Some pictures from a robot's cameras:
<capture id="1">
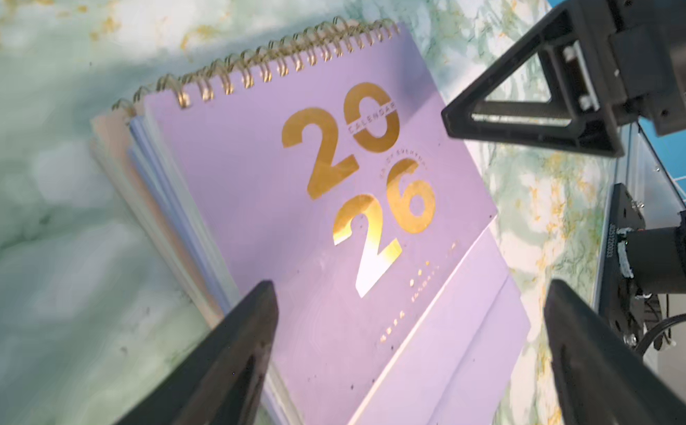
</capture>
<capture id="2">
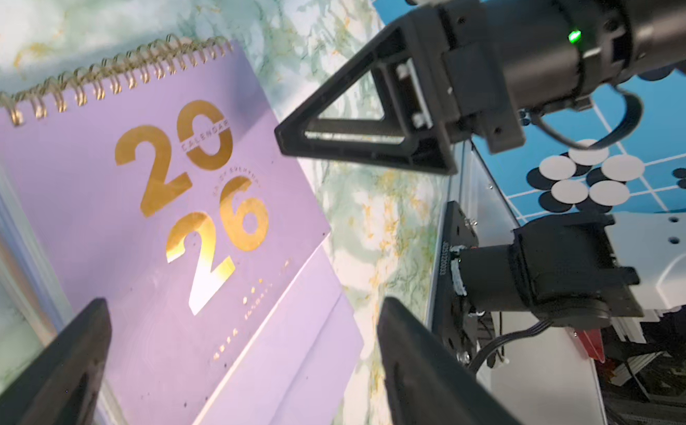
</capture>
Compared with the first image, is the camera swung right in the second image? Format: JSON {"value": "yes"}
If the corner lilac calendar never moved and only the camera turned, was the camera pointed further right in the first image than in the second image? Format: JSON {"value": "no"}
